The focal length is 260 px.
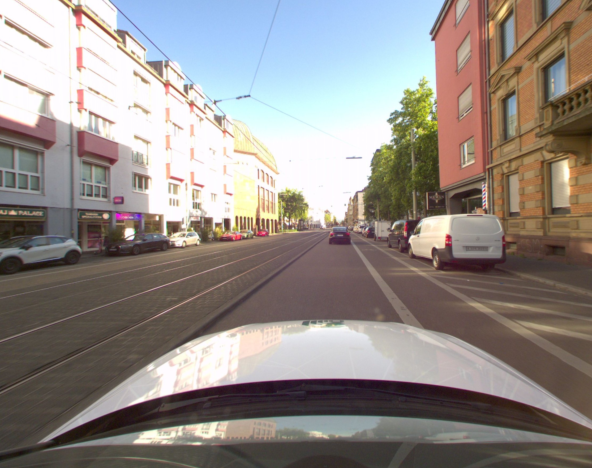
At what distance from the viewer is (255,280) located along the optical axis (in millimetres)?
7216

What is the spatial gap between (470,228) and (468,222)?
169 mm

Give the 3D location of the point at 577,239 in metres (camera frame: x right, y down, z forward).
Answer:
(9.38, 0.19, 7.74)

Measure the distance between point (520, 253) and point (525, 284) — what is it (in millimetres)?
5663

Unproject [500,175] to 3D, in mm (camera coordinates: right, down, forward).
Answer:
(10066, -2831, 11624)

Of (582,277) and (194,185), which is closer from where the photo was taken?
(582,277)

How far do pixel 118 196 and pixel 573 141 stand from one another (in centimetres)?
2615

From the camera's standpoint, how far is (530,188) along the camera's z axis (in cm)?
971

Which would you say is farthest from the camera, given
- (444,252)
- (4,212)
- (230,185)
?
(230,185)

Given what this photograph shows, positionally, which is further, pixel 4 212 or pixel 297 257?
pixel 4 212

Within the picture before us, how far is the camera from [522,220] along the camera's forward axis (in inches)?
405

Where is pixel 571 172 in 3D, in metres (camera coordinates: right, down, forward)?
(9.40, -2.04, 7.84)

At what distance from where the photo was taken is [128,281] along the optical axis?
7943mm

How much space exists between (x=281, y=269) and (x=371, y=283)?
3.34 meters

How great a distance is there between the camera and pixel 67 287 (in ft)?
24.2

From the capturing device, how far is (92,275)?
9.32 meters

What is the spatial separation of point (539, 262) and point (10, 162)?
24974 millimetres

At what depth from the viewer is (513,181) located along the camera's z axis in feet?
36.4

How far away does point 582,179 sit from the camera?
745 cm

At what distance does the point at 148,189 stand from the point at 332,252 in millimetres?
18639

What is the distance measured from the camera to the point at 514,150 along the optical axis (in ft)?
34.5

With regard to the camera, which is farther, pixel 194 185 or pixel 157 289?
pixel 194 185

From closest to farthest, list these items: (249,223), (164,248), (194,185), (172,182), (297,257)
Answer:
(297,257)
(164,248)
(172,182)
(194,185)
(249,223)
